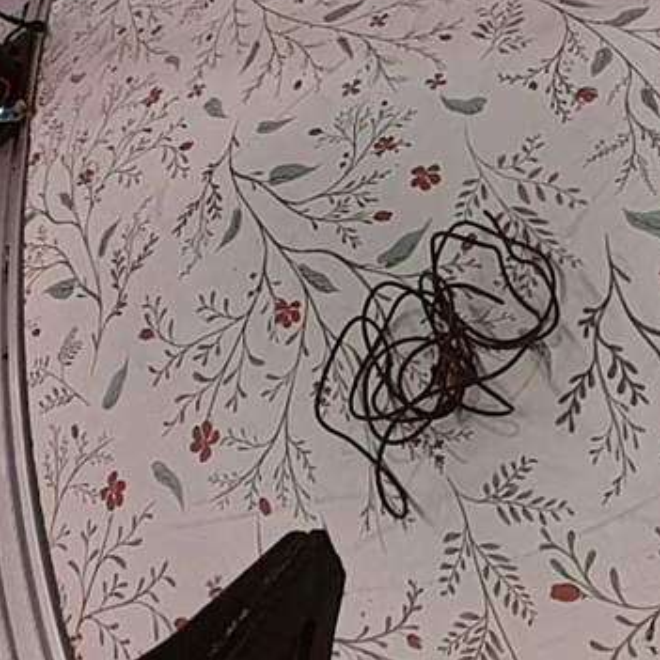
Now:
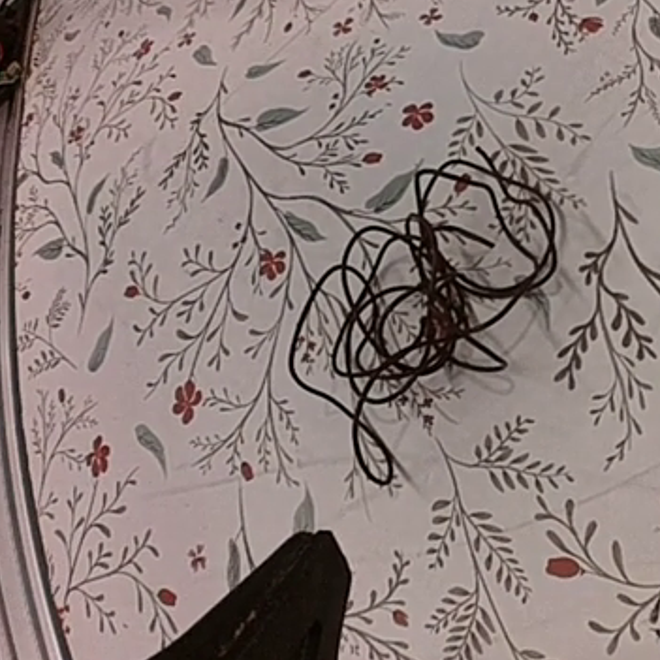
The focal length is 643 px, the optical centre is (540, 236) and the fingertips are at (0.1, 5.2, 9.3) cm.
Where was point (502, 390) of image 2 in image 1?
[508, 432]
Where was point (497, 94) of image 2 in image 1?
[500, 159]
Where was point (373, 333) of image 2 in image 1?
[389, 381]
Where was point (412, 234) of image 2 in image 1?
[425, 289]
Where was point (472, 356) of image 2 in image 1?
[480, 401]
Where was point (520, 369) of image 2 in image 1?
[524, 414]
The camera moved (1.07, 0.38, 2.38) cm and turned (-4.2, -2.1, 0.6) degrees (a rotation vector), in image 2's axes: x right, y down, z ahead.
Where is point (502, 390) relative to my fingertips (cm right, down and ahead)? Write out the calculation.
In image 1: (508, 432)
Lens distortion: small
Without the rotation = (508, 432) rotated by (4.2, 2.1, -0.6) degrees = (534, 382)
Disparity in x = 534 - 502 = 32 px
Pixels from centre = 534 - 540 = -6 px
Depth = (focal length * move right - pixels from centre * move ahead) / disparity = (643 * 1.07 - (-6) * 2.38) / 32 = (688.01 - (-14.28)) / 32 = 702.29 / 32 = 21.9 cm
Right of the camera = (x - centre x) * depth / focal length = (502 - 540) * 21.9 / 643 = -1.3 cm
Down from the camera = (y - centre y) * depth / focal length = (390 - 236) * 21.9 / 643 = 5.2 cm
From the fingertips = (right, down, depth) - fingertips = (-1.3, 5.2, 21.9) - (0.1, 5.2, 9.3) = (-1.4, 0.0, 12.6) cm
Would closing now pinch that exact spot? no
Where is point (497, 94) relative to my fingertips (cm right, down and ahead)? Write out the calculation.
In image 1: (500, 159)
Lens distortion: small
Without the rotation = (500, 159) rotated by (4.2, 2.1, -0.6) degrees = (522, 111)
Disparity in x = 522 - 497 = 25 px
Pixels from centre = 522 - 540 = -18 px
Depth = (focal length * move right - pixels from centre * move ahead) / disparity = (643 * 1.07 - (-18) * 2.38) / 25 = (688.01 - (-42.84)) / 25 = 730.85 / 25 = 29.2 cm
Right of the camera = (x - centre x) * depth / focal length = (497 - 540) * 29.2 / 643 = -2.0 cm
Down from the camera = (y - centre y) * depth / focal length = (94 - 236) * 29.2 / 643 = -6.4 cm
From the fingertips = (right, down, depth) - fingertips = (-2.0, -6.4, 29.2) - (0.1, 5.2, 9.3) = (-2.1, -11.6, 19.9) cm
Would closing now pinch that exact spot? no
